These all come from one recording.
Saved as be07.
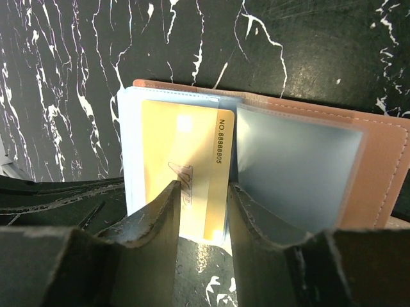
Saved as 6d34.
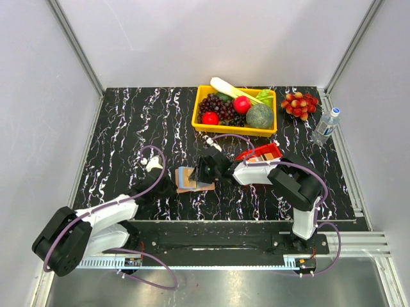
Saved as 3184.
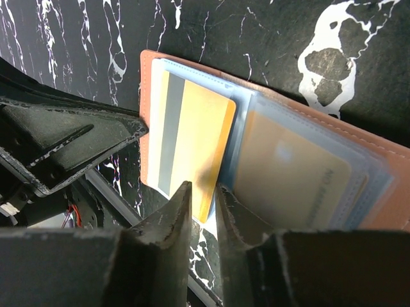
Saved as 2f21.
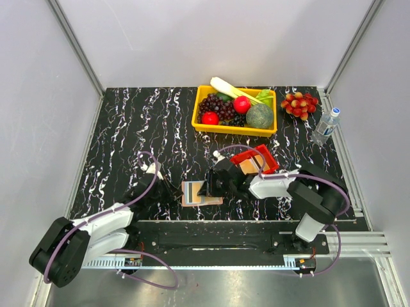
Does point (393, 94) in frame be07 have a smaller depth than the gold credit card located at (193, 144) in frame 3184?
yep
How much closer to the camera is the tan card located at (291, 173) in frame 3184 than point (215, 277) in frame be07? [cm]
8.1 cm
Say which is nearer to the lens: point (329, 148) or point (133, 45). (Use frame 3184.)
point (329, 148)
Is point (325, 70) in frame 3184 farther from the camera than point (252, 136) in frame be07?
nope
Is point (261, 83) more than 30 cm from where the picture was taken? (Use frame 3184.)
nope
